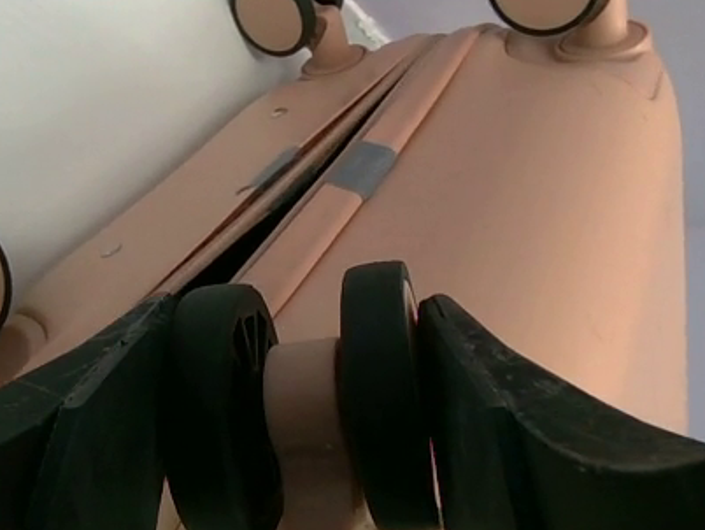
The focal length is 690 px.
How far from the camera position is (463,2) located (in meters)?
0.50

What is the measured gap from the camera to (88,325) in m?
0.24

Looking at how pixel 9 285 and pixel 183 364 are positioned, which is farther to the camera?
pixel 9 285

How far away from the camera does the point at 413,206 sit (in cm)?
24.5

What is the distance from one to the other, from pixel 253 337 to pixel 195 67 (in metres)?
0.28

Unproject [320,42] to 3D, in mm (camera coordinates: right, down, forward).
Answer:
(-18, -121, 366)

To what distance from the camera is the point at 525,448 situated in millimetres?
74

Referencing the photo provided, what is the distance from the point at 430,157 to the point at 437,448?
0.517 feet

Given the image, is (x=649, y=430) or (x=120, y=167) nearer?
(x=649, y=430)

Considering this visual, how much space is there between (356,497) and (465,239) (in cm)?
12.5

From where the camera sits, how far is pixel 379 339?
12.0 centimetres

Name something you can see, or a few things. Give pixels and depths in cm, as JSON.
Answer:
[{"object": "twin wheel", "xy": [381, 399], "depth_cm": 11.7}]

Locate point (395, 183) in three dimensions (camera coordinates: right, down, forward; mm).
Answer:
(16, -30, 254)

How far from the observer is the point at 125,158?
1.137 feet

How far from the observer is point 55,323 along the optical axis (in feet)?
0.82

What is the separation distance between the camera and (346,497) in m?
0.13

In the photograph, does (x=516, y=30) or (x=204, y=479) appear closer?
(x=204, y=479)

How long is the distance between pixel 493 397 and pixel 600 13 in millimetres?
266
